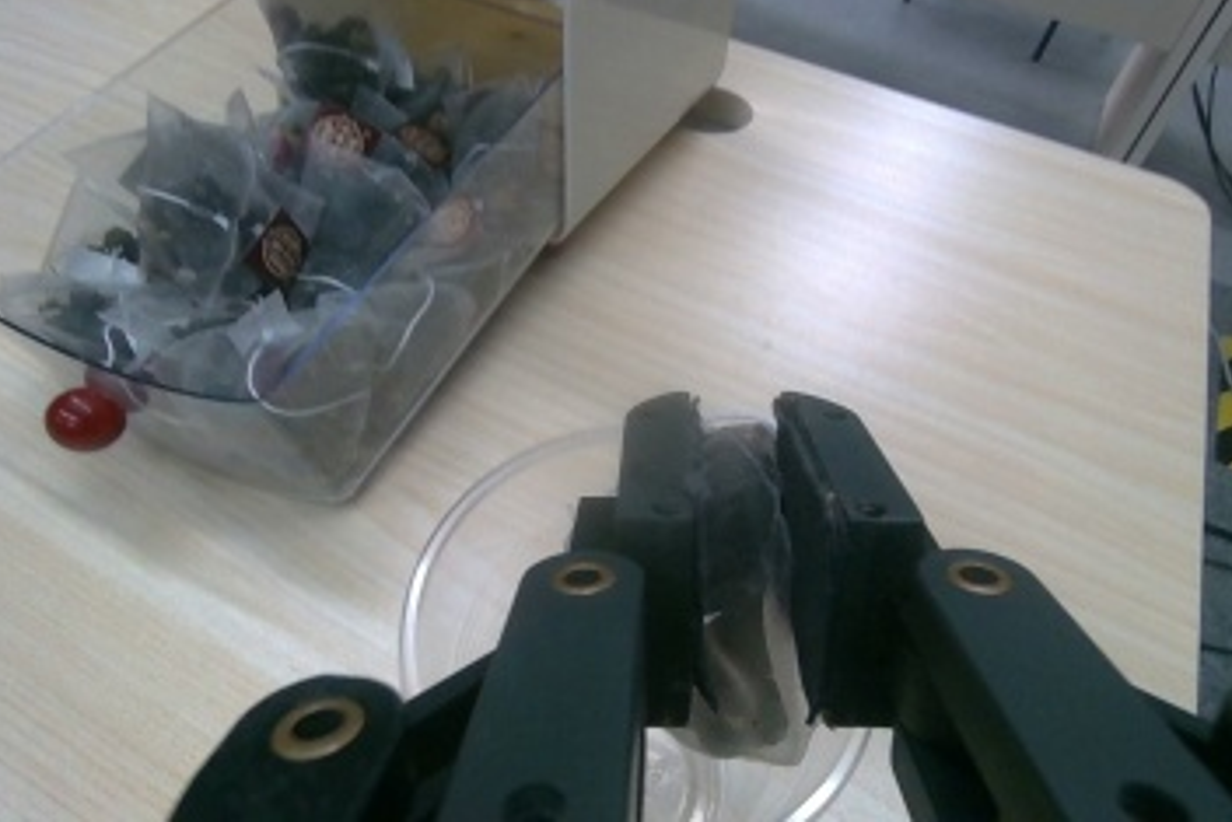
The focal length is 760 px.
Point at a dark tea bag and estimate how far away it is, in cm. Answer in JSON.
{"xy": [736, 578], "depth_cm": 9.0}
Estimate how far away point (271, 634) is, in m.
0.199
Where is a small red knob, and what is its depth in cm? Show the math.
Position in the image: (89, 417)
Endpoints: (85, 386), (85, 449)
Size in pixels = 449 - 386 = 63 px
Real size ≈ 1.6 cm
Distance from the camera = focal length × real size / size in pixels = 760 × 1.6 / 63 = 19.3 cm
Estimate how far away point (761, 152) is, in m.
0.366
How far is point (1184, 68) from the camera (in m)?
1.286
